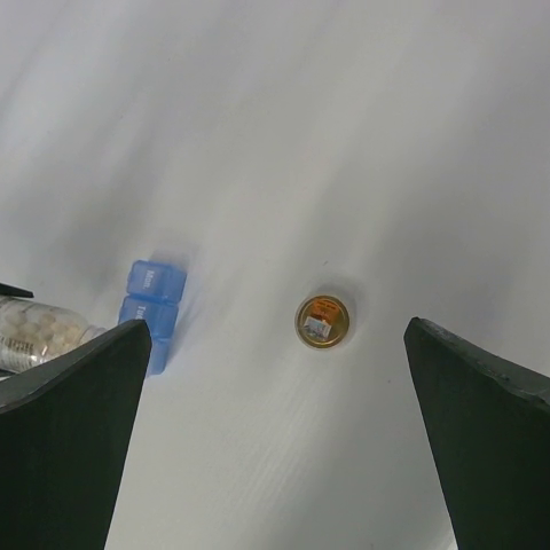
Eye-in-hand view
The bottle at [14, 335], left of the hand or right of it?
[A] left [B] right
[A]
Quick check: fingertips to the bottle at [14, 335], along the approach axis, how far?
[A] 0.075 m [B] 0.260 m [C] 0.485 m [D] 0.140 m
[A]
